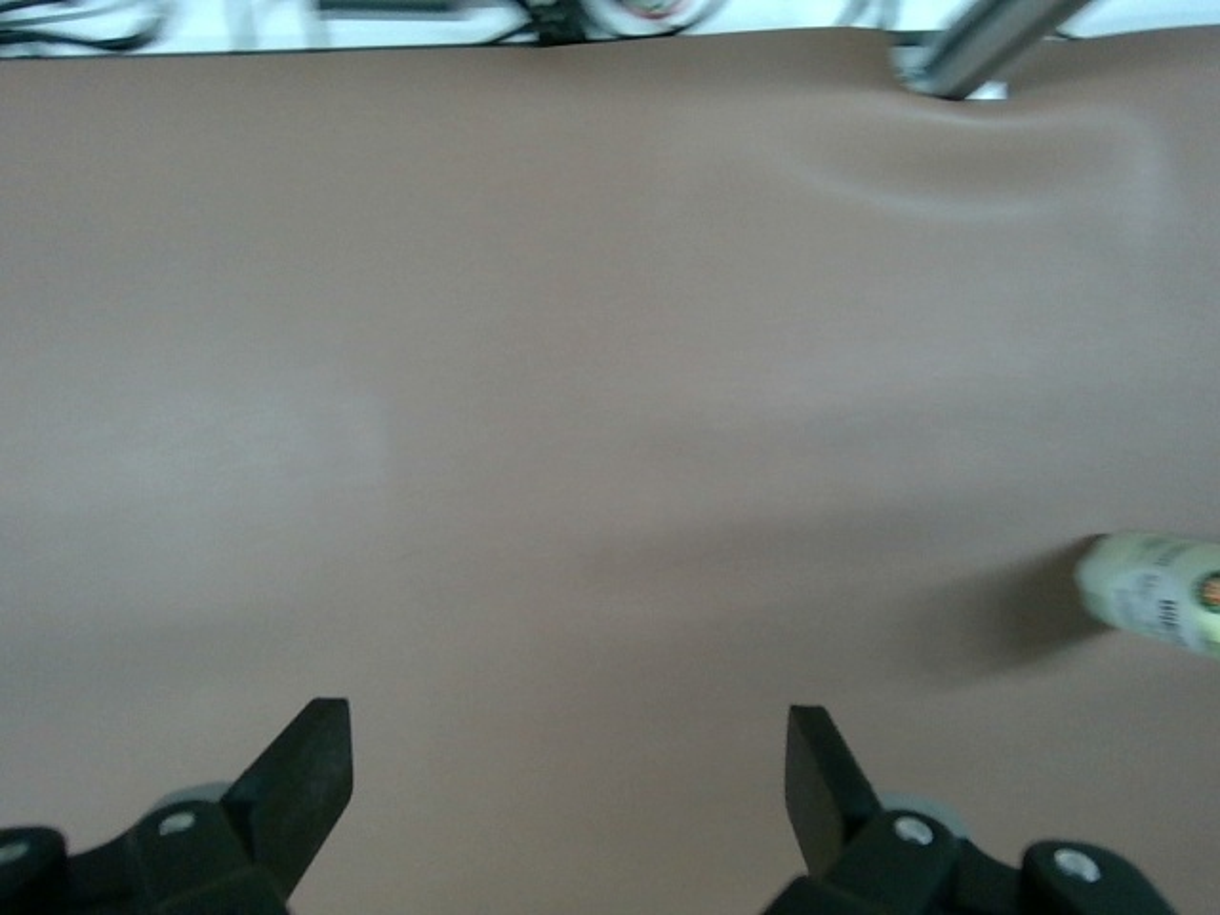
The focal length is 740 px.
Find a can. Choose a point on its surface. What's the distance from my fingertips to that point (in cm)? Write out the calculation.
Where the fingertips would meet: at (569, 745), depth ≈ 16.4 cm
Can: at (1154, 597), depth ≈ 48.1 cm
Ahead = object depth − fingertip depth = 48.1 − 16.4 = 31.7 cm
Right of the fingertips ≈ 36.4 cm
Down from the fingertips ≈ 2.4 cm
Total distance = √(ahead² + right² + down²) = √(31.7² + 36.4² + 2.4²) = 48.3 cm
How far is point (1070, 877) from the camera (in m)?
0.093
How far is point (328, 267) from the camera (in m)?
0.490
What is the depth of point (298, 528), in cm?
49.4
